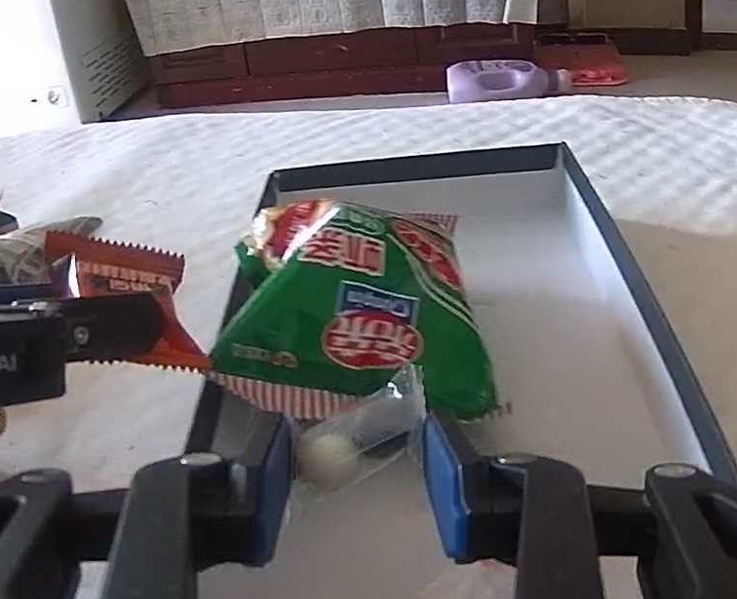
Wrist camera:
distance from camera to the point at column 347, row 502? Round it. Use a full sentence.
Seen from the camera, the point at column 347, row 502 lies at a depth of 10 in.

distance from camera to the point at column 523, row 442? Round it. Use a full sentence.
Seen from the camera, the point at column 523, row 442 lies at a depth of 11 in.

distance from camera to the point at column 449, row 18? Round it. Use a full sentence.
Seen from the camera, the point at column 449, row 18 lies at a depth of 73 in.

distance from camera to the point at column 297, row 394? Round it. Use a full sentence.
Seen from the camera, the point at column 297, row 394 lies at a depth of 10 in.

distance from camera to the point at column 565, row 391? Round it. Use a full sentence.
Seen from the camera, the point at column 565, row 391 lies at a depth of 11 in.

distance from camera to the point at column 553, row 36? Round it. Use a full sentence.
Seen from the camera, the point at column 553, row 36 lies at a depth of 83 in.

